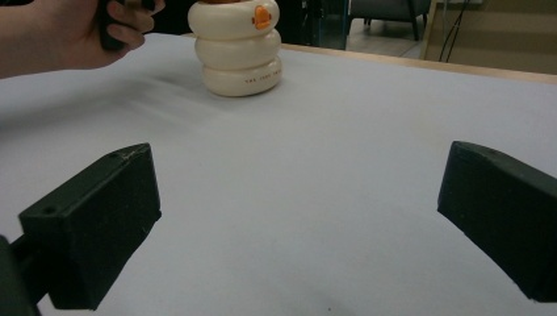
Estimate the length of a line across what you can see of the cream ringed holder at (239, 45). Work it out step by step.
Actual size: about 9.7 cm
Edge pixels: (195, 49), (280, 45)
Size in pixels = sqrt((280 - 195)^2 + (49 - 45)^2) = 85 px
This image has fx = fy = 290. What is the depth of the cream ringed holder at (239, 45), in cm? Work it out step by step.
Distance = focal length * actual size / size in pixels = 290 * 9.7 / 85 = 33.1 cm
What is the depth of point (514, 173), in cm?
6.8
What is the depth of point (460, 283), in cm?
13.9
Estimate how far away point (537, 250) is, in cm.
6.3
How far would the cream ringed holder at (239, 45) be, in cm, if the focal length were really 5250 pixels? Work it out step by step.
Distance = focal length * actual size / size in pixels = 5250 * 9.7 / 85 = 599.1 cm
